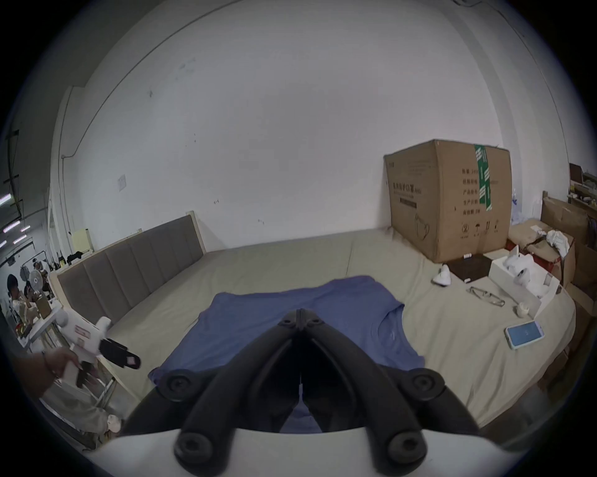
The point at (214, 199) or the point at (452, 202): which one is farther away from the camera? The point at (214, 199)
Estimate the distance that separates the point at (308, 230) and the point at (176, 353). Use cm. 105.8 centimetres
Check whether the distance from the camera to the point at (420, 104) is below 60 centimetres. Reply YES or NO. NO
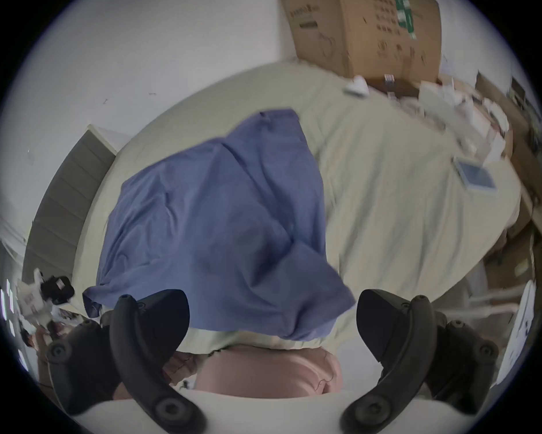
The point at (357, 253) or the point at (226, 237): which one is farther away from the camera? The point at (226, 237)
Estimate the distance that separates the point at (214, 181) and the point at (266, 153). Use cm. 10.5 centimetres
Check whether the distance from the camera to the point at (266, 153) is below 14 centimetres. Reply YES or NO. NO
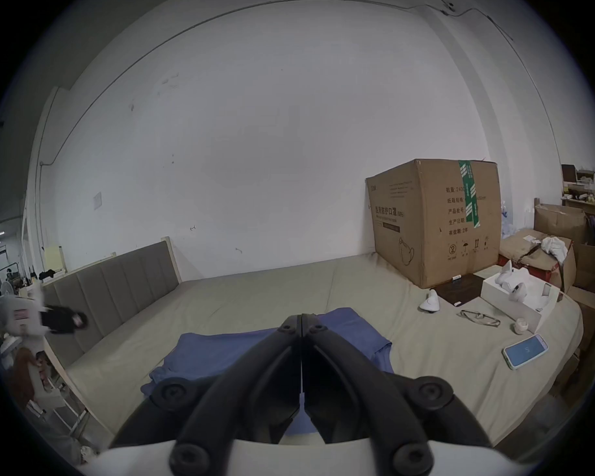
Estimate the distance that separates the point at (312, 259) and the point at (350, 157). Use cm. 73.1 centimetres
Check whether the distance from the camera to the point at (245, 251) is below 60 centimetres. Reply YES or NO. NO
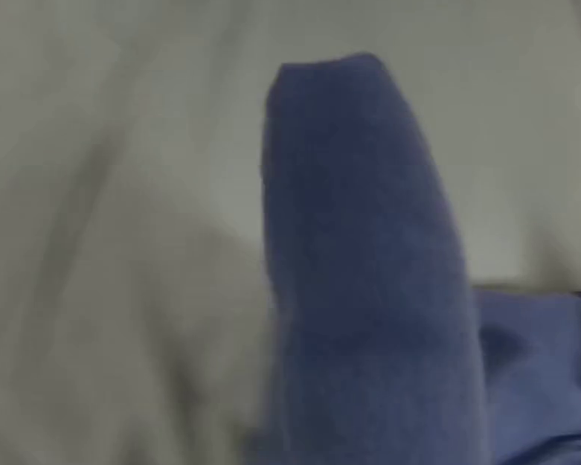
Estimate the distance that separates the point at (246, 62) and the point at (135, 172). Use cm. 12.6 centimetres
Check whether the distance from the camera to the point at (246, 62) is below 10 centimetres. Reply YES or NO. NO
